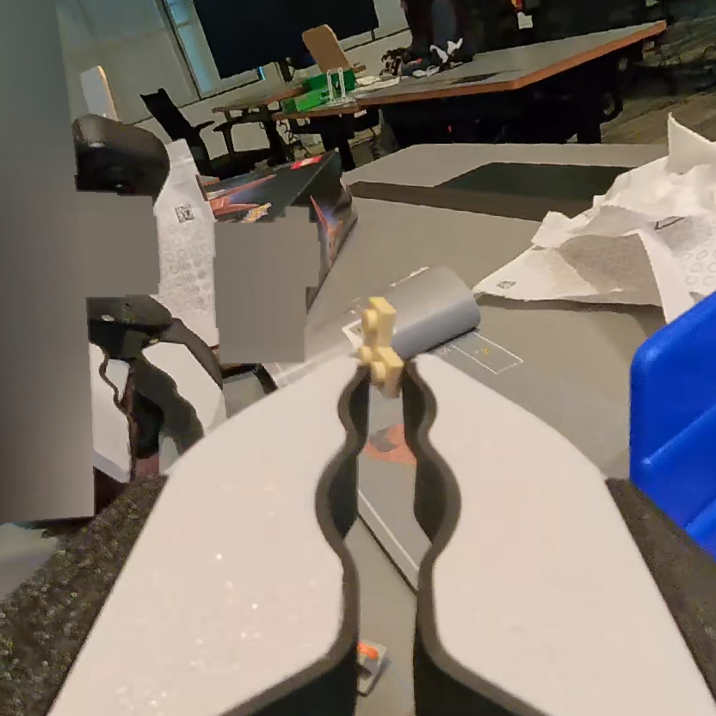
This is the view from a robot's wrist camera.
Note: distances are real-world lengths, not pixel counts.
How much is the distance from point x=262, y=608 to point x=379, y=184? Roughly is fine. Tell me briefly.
Approximately 87 cm.
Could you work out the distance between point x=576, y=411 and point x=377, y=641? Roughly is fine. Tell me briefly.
Roughly 15 cm in a straight line.
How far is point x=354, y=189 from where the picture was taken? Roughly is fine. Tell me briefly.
The camera is 93 cm from point x=354, y=189.
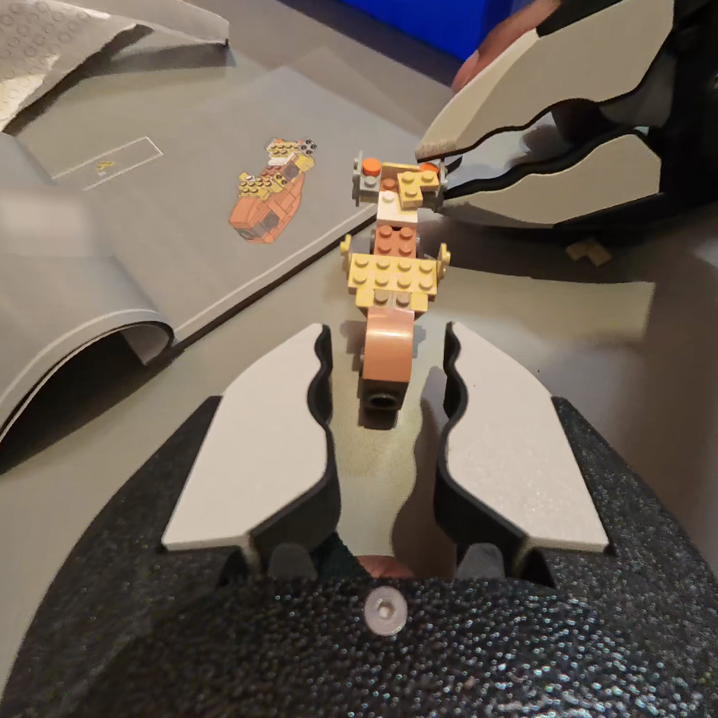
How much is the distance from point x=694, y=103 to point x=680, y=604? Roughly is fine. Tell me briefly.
Approximately 16 cm.
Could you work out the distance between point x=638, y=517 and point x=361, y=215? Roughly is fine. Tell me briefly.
Roughly 17 cm in a straight line.
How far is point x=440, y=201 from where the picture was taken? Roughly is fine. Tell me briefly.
The camera is 15 cm from point x=440, y=201.
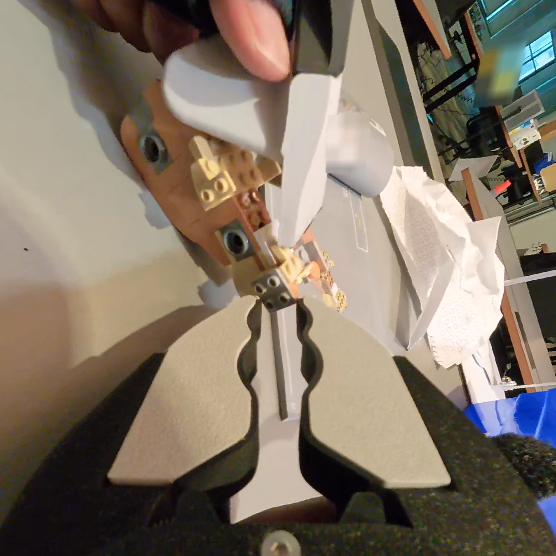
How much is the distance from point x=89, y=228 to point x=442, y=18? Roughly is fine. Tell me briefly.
Approximately 364 cm.
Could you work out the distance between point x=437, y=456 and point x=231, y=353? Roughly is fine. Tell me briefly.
Roughly 6 cm in a straight line.
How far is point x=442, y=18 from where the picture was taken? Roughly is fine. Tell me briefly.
The camera is 290 cm from point x=442, y=18.
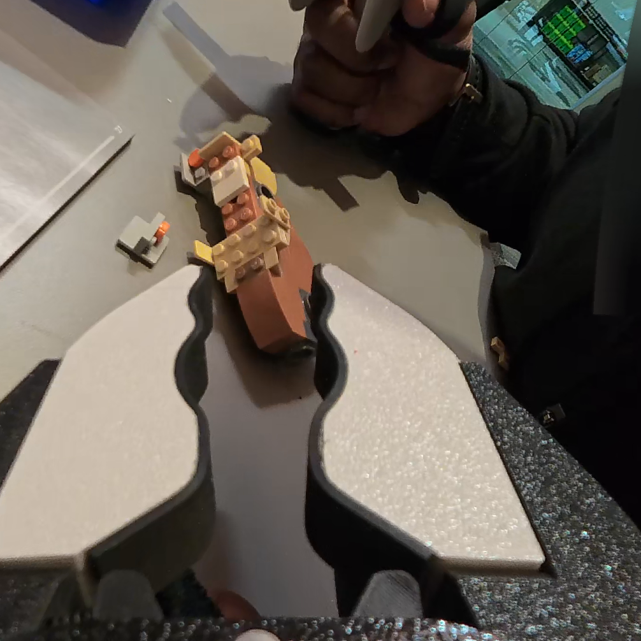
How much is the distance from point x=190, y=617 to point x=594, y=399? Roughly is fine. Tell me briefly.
Approximately 24 cm.
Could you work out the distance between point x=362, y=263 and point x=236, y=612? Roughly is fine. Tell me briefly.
Roughly 19 cm in a straight line.
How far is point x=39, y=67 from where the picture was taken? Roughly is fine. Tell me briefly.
The camera is 19 cm from point x=39, y=67.
